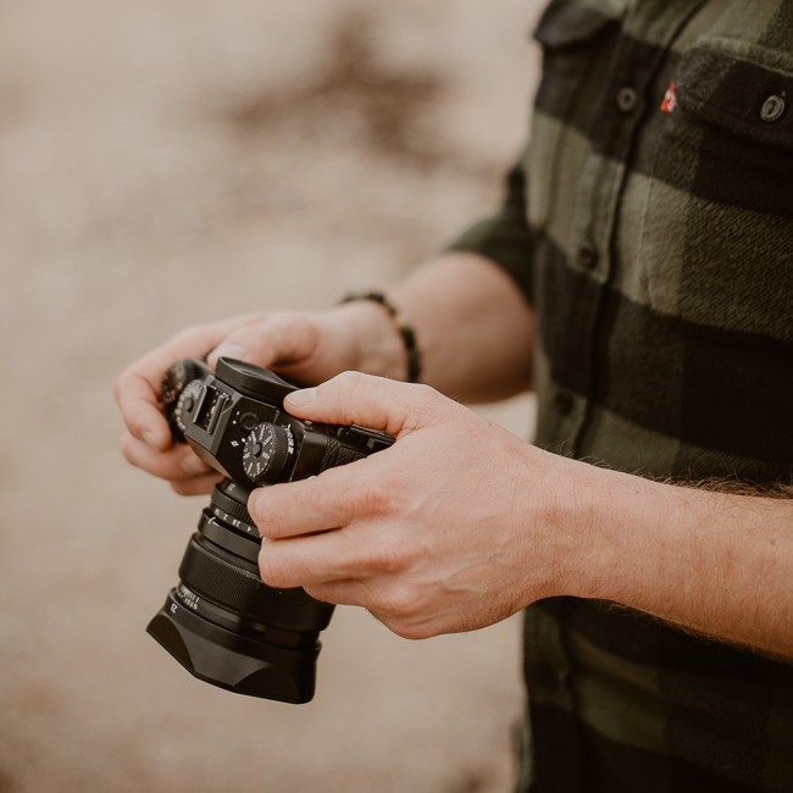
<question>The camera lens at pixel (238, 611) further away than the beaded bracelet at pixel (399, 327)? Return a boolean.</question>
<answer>false</answer>
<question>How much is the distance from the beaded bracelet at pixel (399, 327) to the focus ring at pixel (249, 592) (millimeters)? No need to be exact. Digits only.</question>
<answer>193</answer>
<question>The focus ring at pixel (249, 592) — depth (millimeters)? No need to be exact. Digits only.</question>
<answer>431</answer>
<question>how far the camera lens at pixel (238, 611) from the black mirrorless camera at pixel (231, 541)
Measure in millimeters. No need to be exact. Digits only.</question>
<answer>31</answer>
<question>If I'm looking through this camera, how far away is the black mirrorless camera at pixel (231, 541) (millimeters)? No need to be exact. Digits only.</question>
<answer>437</answer>
